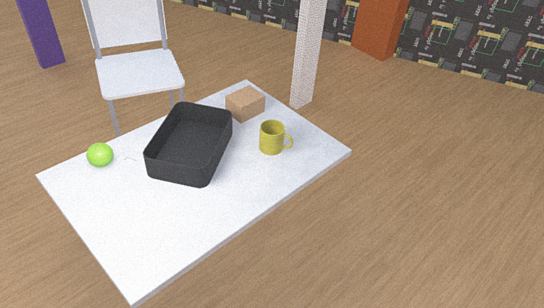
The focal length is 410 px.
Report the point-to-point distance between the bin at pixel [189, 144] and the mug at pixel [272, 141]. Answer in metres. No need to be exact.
0.3 metres
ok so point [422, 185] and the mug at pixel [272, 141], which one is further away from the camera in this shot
point [422, 185]
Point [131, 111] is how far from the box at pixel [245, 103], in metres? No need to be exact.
1.5 metres
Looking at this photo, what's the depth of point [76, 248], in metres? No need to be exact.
2.0 metres
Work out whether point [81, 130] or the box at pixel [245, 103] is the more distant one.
point [81, 130]
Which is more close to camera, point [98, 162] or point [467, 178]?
point [98, 162]
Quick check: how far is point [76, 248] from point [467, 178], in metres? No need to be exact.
2.2 metres
